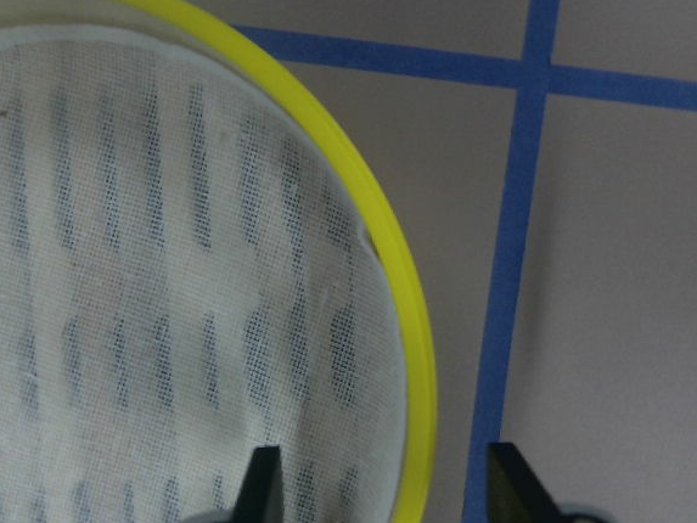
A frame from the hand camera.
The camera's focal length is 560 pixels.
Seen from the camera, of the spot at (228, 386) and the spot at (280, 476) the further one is the spot at (228, 386).
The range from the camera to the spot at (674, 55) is 7.3 in.
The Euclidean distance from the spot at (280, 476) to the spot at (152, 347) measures 2.3 in.
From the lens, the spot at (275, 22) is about 7.5 in away.
